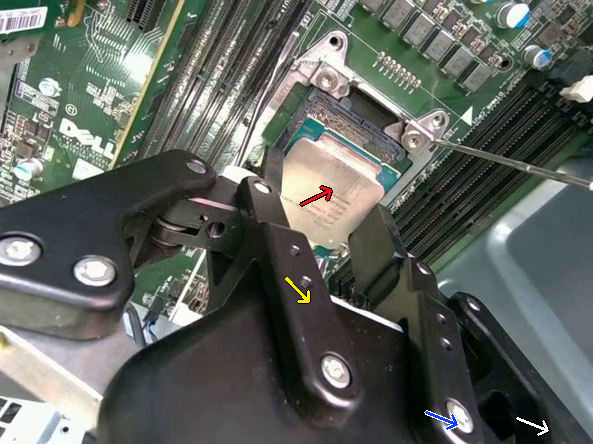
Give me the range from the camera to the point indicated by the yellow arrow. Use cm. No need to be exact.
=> 7 centimeters or so.
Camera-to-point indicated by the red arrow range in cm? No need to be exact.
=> Roughly 15 centimeters from the viewpoint.
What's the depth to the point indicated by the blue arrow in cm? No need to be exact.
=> Close to 6 centimeters.
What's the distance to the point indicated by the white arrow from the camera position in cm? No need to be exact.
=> 8 centimeters from the camera.
